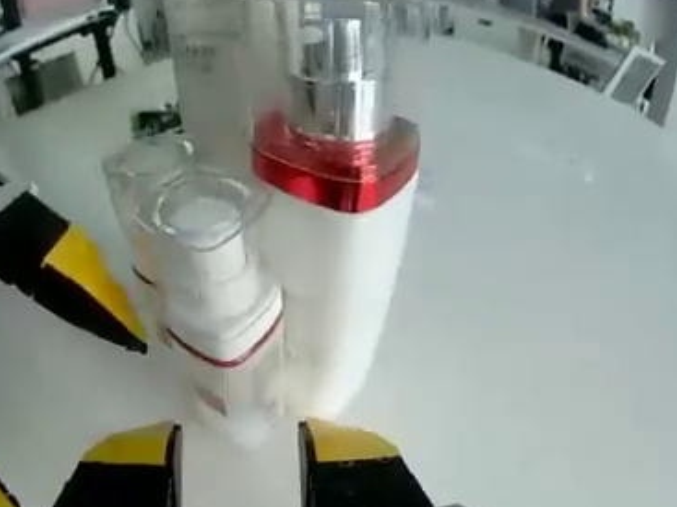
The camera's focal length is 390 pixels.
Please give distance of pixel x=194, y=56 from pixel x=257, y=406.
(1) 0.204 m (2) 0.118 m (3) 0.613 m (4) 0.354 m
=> (2) 0.118 m
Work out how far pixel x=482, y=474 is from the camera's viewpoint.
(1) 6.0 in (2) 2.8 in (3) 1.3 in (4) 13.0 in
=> (1) 6.0 in
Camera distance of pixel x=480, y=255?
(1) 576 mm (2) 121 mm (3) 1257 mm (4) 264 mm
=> (4) 264 mm
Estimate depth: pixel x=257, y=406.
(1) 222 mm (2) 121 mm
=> (2) 121 mm
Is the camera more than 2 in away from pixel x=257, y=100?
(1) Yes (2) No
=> (1) Yes
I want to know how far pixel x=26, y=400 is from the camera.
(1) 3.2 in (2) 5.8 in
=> (2) 5.8 in
